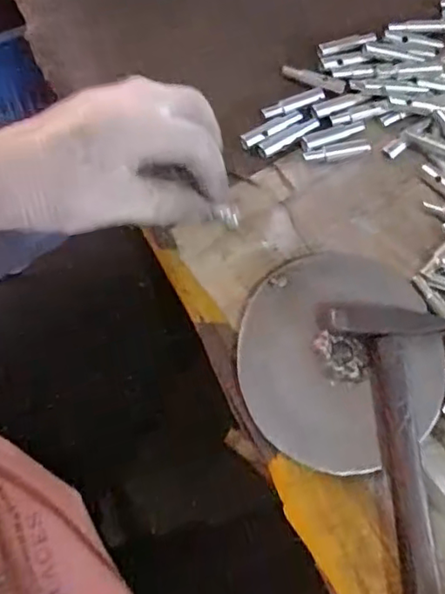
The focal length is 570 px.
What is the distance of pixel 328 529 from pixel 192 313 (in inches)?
5.67

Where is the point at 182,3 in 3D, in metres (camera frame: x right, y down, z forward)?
(-0.037, -0.258, 0.468)

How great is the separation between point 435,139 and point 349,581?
0.283m

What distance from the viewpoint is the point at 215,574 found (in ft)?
1.841

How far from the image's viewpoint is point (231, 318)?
368mm

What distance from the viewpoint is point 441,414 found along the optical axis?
347 millimetres

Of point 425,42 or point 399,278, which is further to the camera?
point 425,42

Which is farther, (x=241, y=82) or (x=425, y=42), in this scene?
(x=241, y=82)

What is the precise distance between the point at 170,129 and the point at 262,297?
12.1cm

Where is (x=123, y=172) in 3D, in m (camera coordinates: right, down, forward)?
(-0.053, -0.069, 0.309)

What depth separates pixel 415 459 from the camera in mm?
329

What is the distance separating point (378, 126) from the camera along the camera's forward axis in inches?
15.97

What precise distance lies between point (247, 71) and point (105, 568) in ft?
1.362

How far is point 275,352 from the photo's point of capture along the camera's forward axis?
14.38 inches

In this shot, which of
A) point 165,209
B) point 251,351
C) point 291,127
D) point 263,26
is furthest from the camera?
point 263,26

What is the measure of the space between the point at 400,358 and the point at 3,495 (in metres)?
0.247

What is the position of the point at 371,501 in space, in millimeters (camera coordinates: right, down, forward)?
(85, 110, 337)

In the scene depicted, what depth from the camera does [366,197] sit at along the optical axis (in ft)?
1.277

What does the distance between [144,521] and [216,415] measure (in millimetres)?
106

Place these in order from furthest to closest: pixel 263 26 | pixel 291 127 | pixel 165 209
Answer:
1. pixel 263 26
2. pixel 291 127
3. pixel 165 209

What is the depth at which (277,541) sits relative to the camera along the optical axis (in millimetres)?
560

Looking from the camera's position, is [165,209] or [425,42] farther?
[425,42]

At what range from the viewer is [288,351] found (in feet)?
1.200
